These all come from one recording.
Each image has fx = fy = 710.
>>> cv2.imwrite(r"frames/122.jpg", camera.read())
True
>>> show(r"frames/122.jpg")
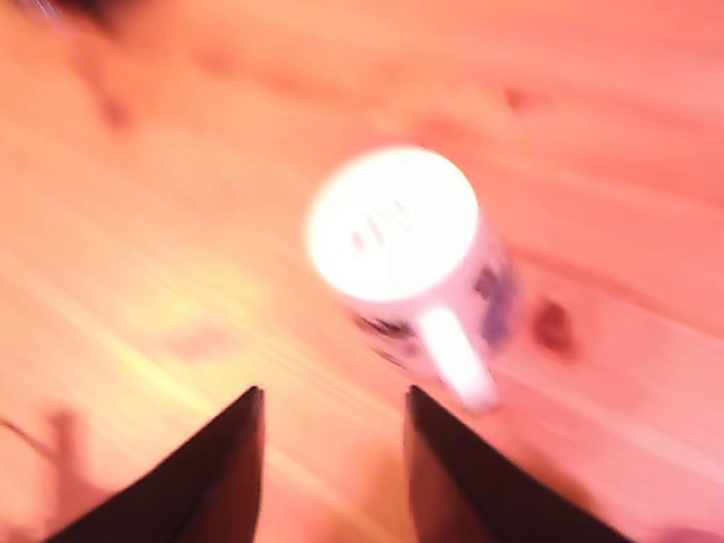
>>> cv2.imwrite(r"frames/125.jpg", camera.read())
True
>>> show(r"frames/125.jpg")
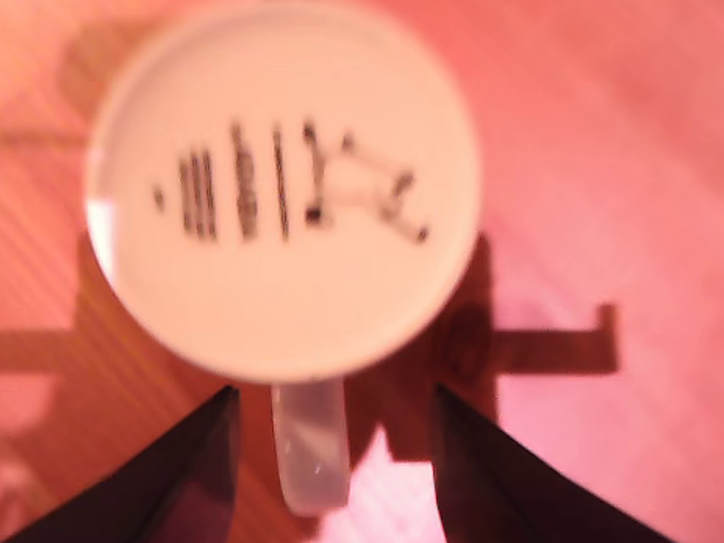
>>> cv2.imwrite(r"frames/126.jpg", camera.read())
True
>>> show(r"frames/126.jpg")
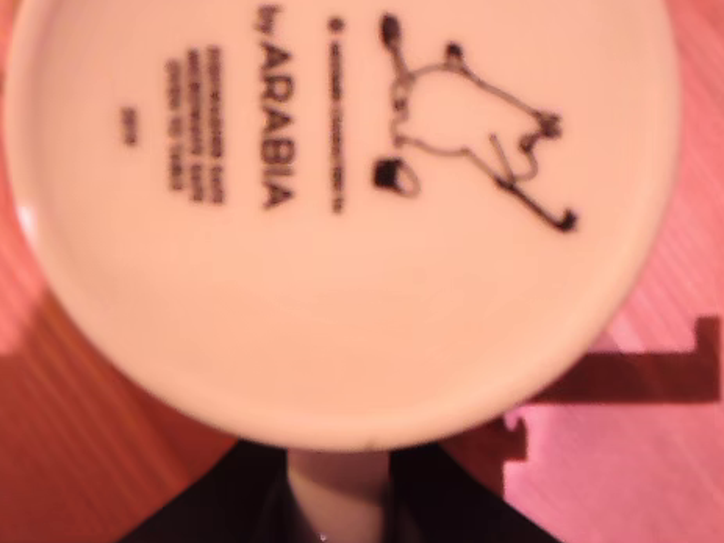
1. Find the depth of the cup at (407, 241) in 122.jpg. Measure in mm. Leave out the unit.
290
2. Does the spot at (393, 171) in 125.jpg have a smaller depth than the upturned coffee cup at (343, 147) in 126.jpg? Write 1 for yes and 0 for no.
0
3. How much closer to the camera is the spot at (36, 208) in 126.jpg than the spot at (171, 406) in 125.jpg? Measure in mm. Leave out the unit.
130
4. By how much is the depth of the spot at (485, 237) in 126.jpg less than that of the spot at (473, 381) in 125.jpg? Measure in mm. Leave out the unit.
130
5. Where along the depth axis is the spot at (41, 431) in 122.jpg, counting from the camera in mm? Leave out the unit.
406
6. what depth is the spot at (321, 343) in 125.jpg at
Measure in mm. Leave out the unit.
127
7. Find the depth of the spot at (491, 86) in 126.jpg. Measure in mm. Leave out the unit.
76
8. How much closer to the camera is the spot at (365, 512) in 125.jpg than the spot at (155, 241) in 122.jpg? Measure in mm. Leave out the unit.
244
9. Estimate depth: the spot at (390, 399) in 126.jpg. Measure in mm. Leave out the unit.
76
